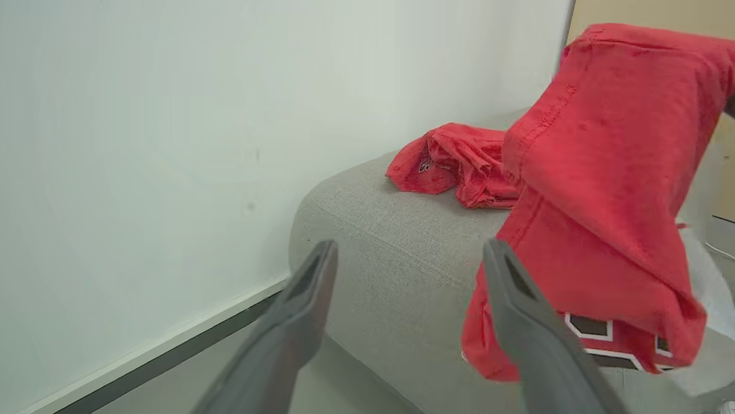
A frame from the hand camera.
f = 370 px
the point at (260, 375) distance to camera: 7.0 centimetres
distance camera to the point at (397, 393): 55.1 centimetres
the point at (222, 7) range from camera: 57.1 centimetres
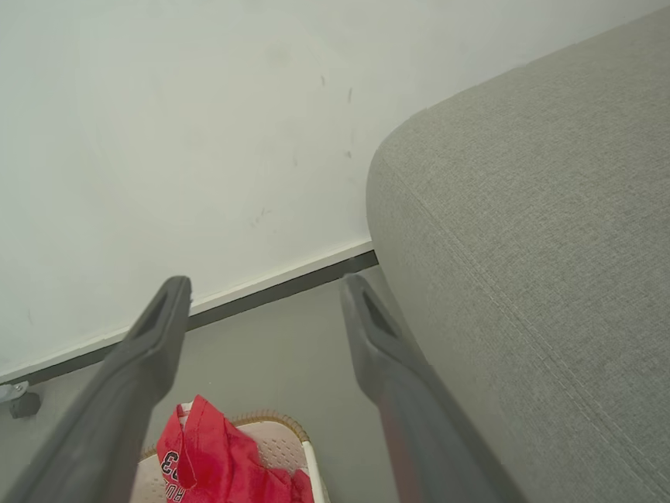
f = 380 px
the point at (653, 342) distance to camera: 20.5 centimetres
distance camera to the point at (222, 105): 58.5 centimetres
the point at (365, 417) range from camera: 56.8 centimetres
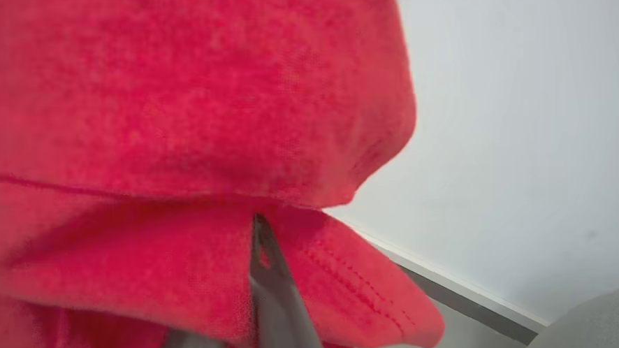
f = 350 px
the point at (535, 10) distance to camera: 45.7 centimetres
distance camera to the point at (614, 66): 43.9 centimetres
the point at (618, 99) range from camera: 44.7 centimetres
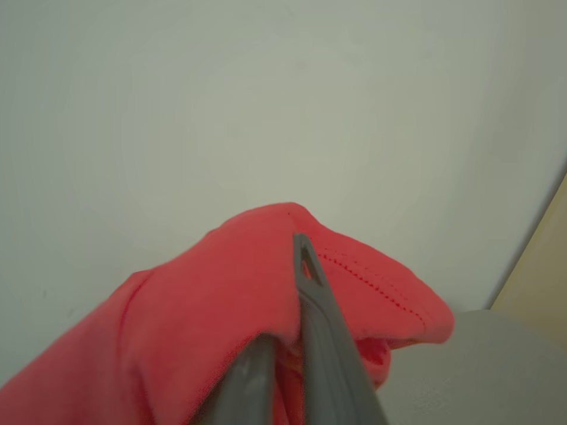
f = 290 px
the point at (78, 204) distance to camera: 39.6 centimetres
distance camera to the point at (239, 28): 37.7 centimetres
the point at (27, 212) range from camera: 38.0 centimetres
